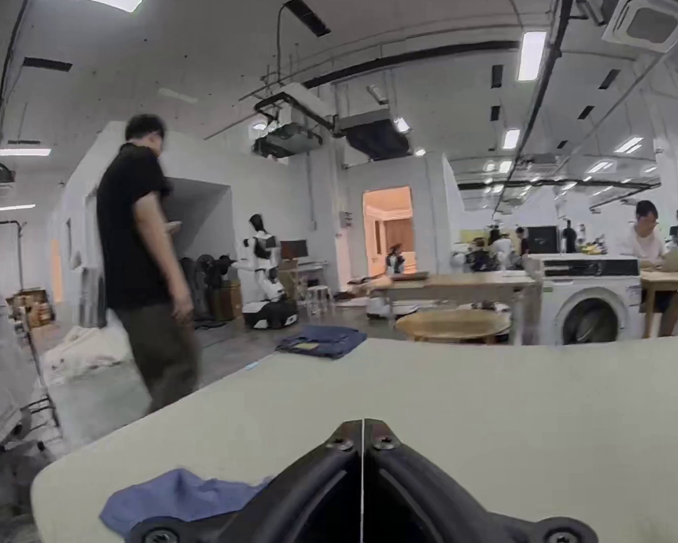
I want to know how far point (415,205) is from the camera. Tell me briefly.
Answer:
Looks like 20.3 feet.
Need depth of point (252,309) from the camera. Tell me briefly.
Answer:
Estimated at 12.1 feet.
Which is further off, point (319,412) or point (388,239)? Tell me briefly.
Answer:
Point (388,239) is deeper.
